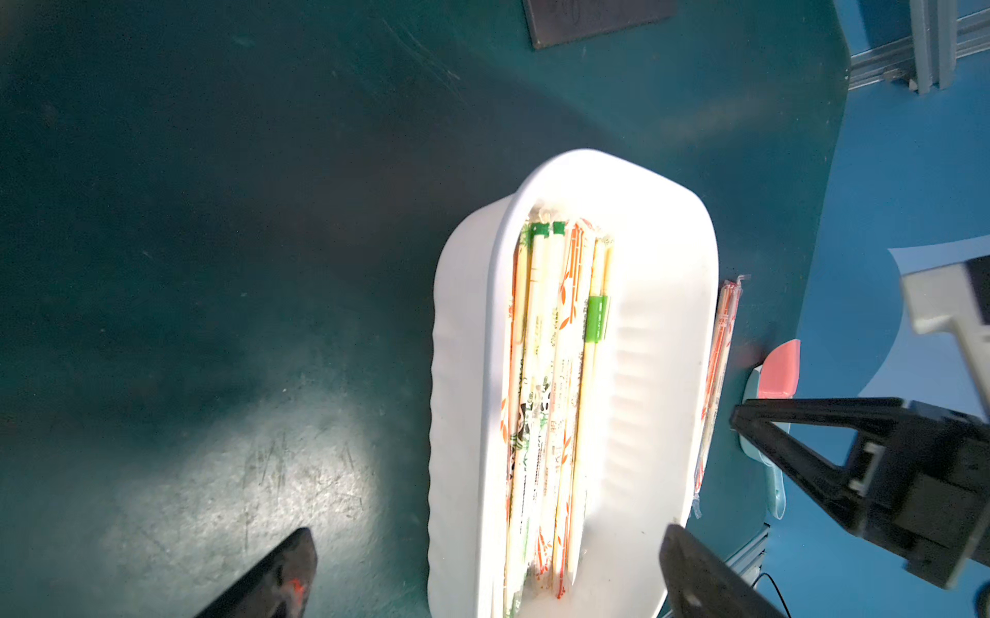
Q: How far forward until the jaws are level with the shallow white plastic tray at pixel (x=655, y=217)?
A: Still 114 millimeters.
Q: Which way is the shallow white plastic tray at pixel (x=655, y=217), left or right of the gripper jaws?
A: The shallow white plastic tray at pixel (x=655, y=217)? right.
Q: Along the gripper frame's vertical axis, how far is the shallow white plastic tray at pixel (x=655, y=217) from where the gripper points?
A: Move 54 millimeters up.
